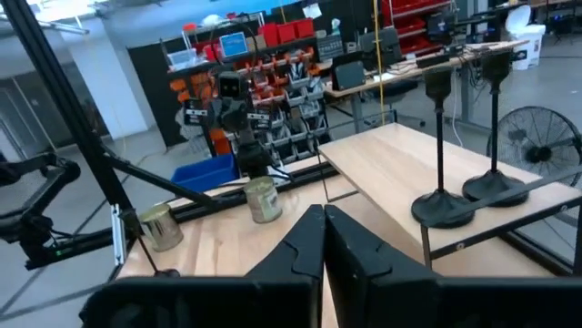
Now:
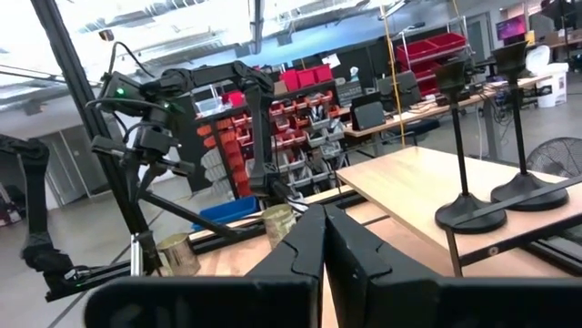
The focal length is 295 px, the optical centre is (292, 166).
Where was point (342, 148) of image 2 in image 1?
[321, 107]
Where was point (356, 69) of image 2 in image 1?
[337, 22]
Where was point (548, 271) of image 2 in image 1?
[502, 248]
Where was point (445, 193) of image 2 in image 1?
[421, 182]
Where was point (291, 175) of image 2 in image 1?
[269, 134]
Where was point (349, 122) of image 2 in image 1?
[329, 80]
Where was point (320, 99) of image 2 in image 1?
[300, 56]
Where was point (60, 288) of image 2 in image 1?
[40, 257]
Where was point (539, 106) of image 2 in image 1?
[513, 68]
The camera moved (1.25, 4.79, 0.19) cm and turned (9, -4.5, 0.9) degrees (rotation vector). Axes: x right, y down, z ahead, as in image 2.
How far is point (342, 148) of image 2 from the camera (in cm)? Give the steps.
Match in image 1: (321, 107)
Lens distortion: small
Without the rotation = (321, 107) rotated by (-9, 4.5, -0.9) degrees = (343, 153)
Disparity in y = 153 − 148 = 5 px, too small to triangulate
Estimated depth ≈ 254.0 cm
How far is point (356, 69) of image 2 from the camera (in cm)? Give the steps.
Match in image 1: (337, 22)
Lens distortion: small
Without the rotation = (337, 22) rotated by (-9, 4.5, -0.9) degrees = (356, 73)
Disparity in y = 73 − 69 = 4 px, too small to triangulate
Estimated depth ≈ 476.0 cm
